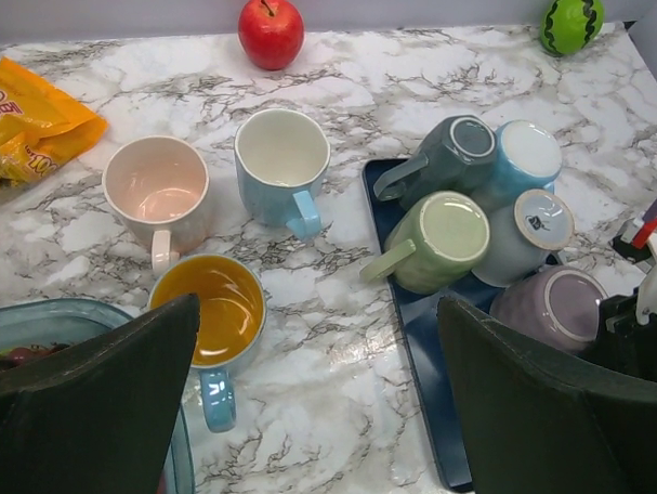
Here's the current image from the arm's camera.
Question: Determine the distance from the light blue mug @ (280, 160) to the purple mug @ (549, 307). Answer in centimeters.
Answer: 28.7 centimeters.

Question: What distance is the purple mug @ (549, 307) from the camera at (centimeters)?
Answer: 39.4 centimeters.

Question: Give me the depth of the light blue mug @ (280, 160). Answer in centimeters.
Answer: 39.3 centimeters.

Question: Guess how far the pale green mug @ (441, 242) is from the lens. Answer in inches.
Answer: 15.3 inches.

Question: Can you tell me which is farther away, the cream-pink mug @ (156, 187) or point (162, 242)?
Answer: The cream-pink mug @ (156, 187).

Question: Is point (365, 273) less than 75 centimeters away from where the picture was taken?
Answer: Yes.

